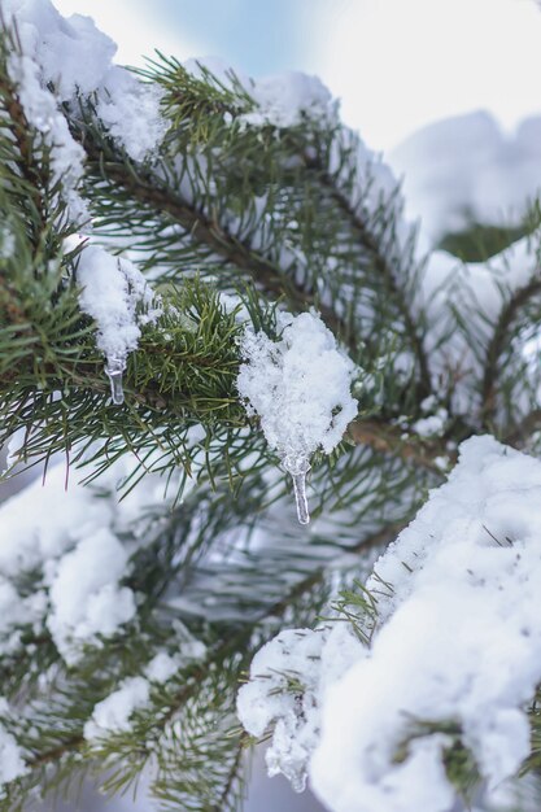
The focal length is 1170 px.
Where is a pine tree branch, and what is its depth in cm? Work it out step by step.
Position in the image: (222, 649)
Opposite edges: (30, 768), (404, 524)
Apparent size = √((404 - 30)² + (768 - 524)²) = 447 px
Physical size ≈ 34.2 cm
Depth = focal length × physical size / apparent size = 1170 × 34.2 / 447 = 89.5 cm
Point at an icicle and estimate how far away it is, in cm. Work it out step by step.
Position in the image: (299, 483)
Opposite edges: (295, 454), (304, 523)
Apparent size = √((304 - 295)² + (523 - 454)²) = 70 px
Physical size ≈ 3.9 cm
Depth = focal length × physical size / apparent size = 1170 × 3.9 / 70 = 65.2 cm
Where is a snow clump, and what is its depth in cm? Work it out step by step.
Position in the image: (297, 385)
Opposite edges: (279, 314), (314, 452)
Apparent size = √((314 - 279)² + (452 - 314)²) = 142 px
Physical size ≈ 7.8 cm
Depth = focal length × physical size / apparent size = 1170 × 7.8 / 142 = 64.3 cm
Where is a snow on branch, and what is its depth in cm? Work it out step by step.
Position in the image: (116, 306)
Opposite edges: (105, 250), (121, 402)
Apparent size = √((121 - 105)² + (402 - 250)²) = 153 px
Physical size ≈ 7.7 cm
Depth = focal length × physical size / apparent size = 1170 × 7.7 / 153 = 58.9 cm
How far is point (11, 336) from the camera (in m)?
0.558
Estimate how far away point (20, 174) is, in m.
0.586
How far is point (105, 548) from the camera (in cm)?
94.1
